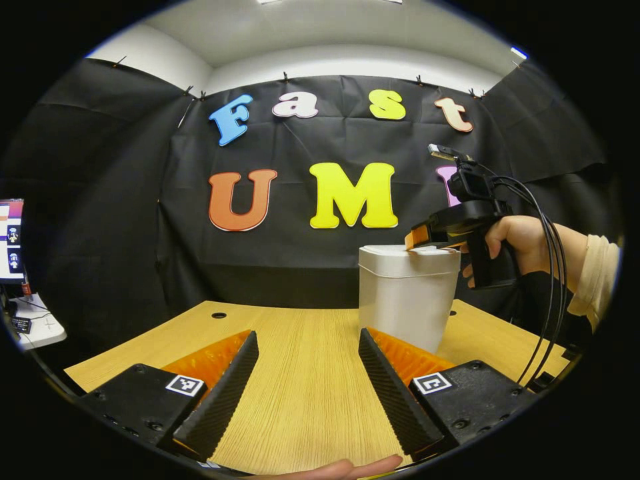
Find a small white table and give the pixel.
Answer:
(41,323)

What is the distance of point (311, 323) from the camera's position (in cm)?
61.9

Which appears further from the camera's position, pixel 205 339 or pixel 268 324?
pixel 268 324

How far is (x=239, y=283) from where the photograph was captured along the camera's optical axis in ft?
2.56

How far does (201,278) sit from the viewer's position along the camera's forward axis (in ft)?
2.58

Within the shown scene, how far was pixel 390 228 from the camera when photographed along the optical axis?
0.81 meters

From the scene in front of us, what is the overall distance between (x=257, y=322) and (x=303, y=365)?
0.892 feet

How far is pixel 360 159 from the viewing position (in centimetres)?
83.0

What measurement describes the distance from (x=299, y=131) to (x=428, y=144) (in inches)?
23.65

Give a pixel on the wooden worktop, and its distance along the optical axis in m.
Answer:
(301,373), 0.352 m

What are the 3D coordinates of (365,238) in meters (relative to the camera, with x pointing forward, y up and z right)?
(0.800, 0.008, 0.174)

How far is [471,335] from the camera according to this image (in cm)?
42.2

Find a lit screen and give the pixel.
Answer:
(5, 240)

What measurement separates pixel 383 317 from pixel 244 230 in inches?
25.16

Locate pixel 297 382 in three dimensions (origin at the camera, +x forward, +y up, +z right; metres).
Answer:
(0.321, -0.308, -0.039)

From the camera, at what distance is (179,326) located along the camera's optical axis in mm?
486

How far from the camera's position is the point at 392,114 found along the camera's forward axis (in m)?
0.84

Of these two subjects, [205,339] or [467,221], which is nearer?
[467,221]

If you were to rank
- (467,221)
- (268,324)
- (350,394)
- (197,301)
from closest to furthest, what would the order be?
(467,221) < (350,394) < (268,324) < (197,301)

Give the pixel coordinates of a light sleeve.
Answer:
(597,273)

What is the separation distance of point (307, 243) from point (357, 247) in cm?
18.9

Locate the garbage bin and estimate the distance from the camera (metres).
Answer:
[406,297], 0.351 metres
